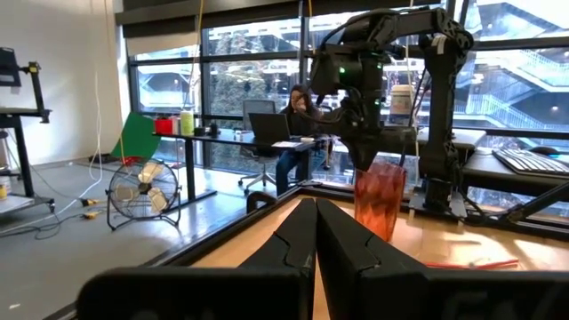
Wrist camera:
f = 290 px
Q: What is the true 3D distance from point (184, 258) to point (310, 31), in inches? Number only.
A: 123.8
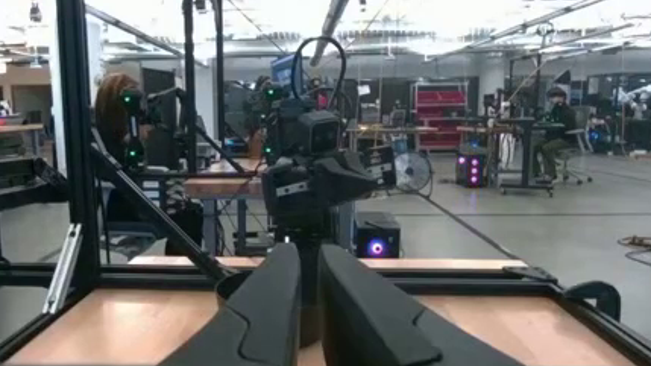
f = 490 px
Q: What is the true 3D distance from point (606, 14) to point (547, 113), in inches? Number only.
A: 43.7
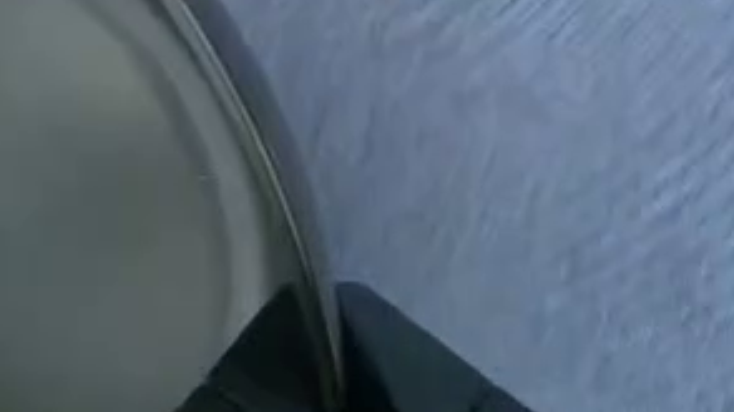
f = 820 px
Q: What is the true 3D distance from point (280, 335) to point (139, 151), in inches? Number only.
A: 2.3
